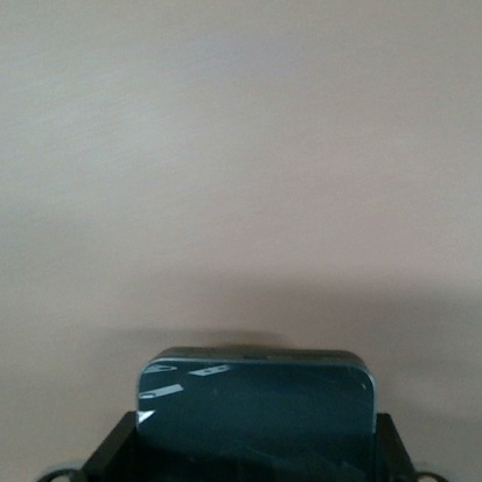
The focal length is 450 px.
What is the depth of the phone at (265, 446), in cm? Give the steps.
Actual span ≈ 7.2 cm
Endpoints: (139, 446), (372, 446)
Span in pixels = 372 - 139 = 233 px
Depth = focal length · actual span / span in pixels = 450 · 7.2 / 233 = 13.9 cm
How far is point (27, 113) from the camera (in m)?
0.17
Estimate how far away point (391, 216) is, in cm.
17.9
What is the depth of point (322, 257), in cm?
18.0
